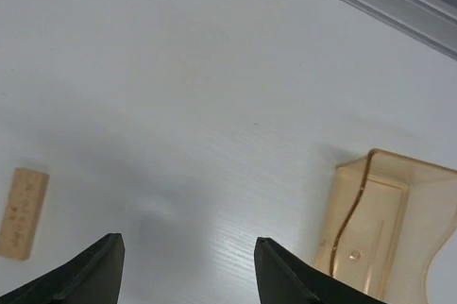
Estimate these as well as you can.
What is the distance that the fingertips are from the block @ (29, 184) in mm? Reply in plain English.
I estimate 212 mm.
Is the translucent tan tray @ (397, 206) inside 400 mm of the manipulator's finger tips?
yes
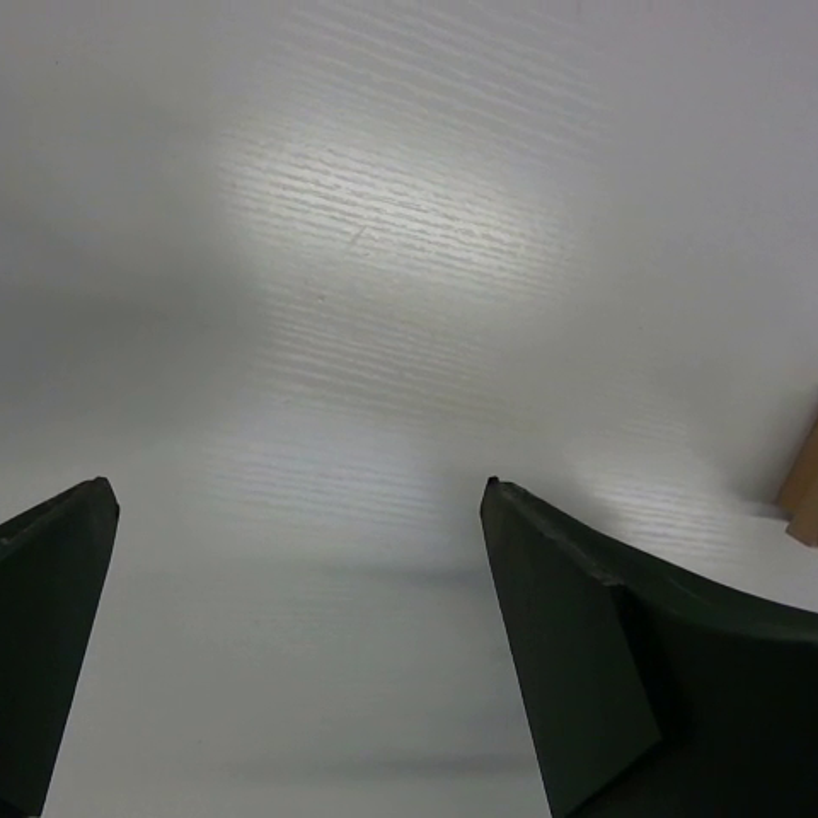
What is the distance that the fingertips are from the block @ (808, 455) in mm? Reply in plain English.
I estimate 312 mm.
